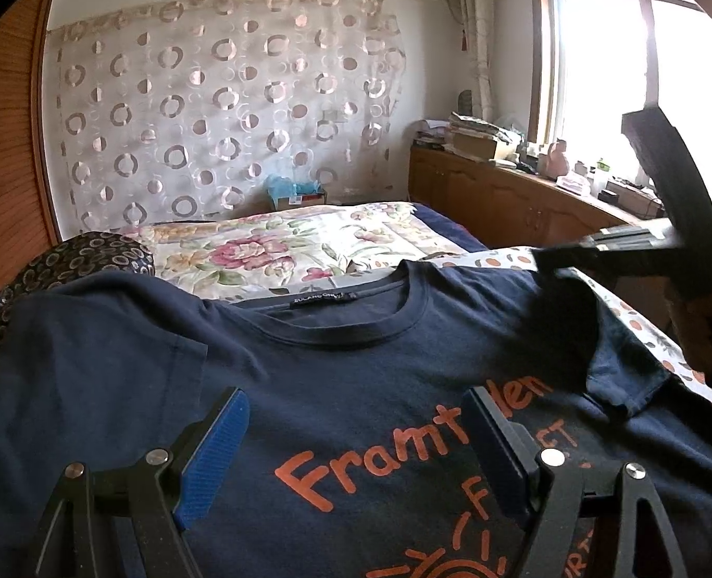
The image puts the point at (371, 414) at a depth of 0.18 m.
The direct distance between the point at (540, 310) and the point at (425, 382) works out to 0.14 m.
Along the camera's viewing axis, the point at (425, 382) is 0.21 m out.
